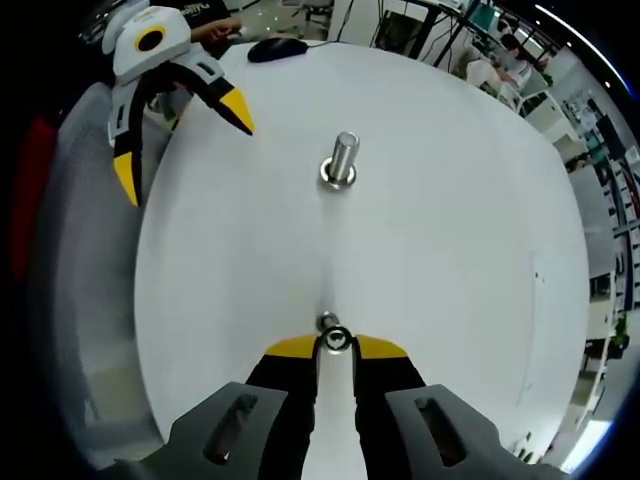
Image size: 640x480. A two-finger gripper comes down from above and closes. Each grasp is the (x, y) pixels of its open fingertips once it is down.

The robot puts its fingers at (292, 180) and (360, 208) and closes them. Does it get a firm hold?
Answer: No

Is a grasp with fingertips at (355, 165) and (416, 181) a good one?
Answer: No

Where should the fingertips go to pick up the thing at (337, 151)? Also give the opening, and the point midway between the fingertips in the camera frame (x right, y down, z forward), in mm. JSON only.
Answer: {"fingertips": [[319, 155], [363, 168]], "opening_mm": 42, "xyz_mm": [13, -75, 182]}

